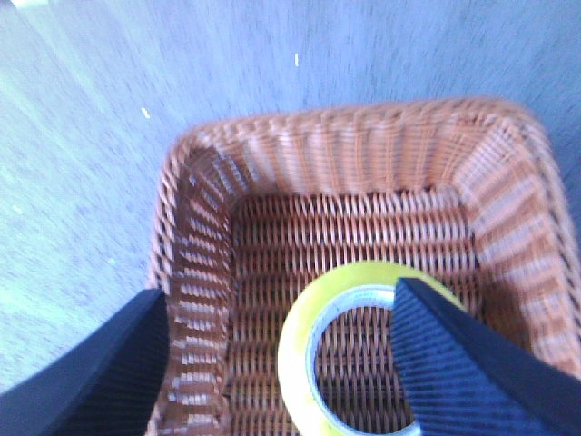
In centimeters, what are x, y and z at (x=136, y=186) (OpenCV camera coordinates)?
(-13.2, -1.0, 38.2)

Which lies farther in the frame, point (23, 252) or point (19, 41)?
point (19, 41)

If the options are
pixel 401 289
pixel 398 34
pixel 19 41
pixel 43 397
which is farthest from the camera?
pixel 19 41

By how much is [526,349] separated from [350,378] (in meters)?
0.107

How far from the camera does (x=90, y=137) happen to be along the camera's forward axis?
40.7 centimetres

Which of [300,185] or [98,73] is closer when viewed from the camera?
[300,185]

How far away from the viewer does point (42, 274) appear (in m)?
0.363

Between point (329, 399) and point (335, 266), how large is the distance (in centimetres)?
8.6

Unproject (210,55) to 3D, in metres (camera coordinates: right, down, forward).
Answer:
(-0.077, -0.136, 0.427)

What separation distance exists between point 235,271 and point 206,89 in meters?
0.179

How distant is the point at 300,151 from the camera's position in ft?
1.044

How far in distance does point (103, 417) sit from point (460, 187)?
11.71 inches

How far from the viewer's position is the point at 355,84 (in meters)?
0.394

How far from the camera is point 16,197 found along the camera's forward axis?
1.289 ft

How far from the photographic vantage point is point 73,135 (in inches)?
16.11

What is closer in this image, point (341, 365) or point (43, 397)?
point (43, 397)

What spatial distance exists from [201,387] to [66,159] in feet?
0.795

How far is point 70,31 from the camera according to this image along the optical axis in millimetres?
458

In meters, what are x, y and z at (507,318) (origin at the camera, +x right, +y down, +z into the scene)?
(0.133, 0.074, 0.277)

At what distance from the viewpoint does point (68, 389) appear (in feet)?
0.207

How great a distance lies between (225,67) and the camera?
419 millimetres

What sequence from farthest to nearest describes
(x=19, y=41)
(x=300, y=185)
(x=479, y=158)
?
(x=19, y=41) → (x=300, y=185) → (x=479, y=158)

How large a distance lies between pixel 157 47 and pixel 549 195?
36.1 centimetres
